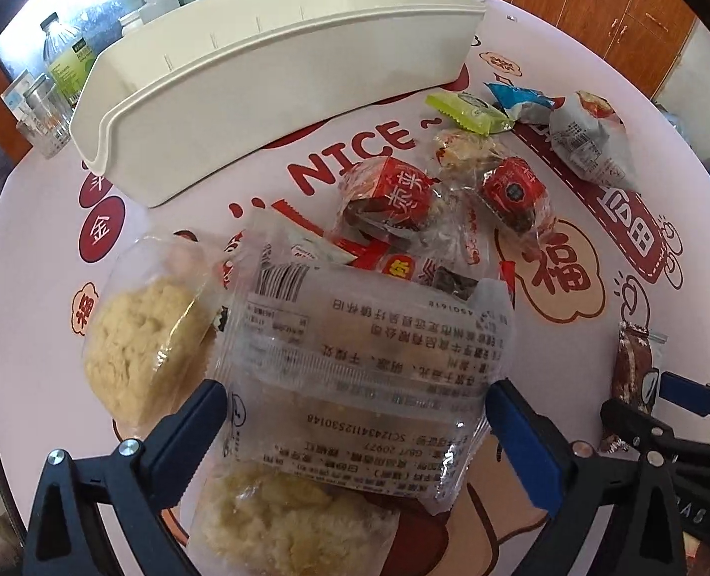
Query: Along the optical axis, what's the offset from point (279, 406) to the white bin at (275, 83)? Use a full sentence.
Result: From the camera, the white bin at (275, 83) is more distant than point (279, 406) by 58mm.
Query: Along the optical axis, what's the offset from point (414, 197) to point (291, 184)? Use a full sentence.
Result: From the camera, point (291, 184) is more distant than point (414, 197) by 39mm.
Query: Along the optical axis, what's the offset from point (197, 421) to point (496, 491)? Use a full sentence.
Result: From the camera, point (496, 491) is more distant than point (197, 421) by 38mm.
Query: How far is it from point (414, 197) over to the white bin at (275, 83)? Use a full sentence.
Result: A string stretched from point (414, 197) to the white bin at (275, 83) would measure 109mm.
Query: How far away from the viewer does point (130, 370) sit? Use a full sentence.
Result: The estimated depth of point (130, 370) from the camera is 110mm.
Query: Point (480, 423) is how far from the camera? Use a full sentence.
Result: The z-distance from the camera to point (480, 423) is 96mm.
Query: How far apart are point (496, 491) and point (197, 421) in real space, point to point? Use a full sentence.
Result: distance from point (496, 491) to point (197, 421) is roughly 139mm
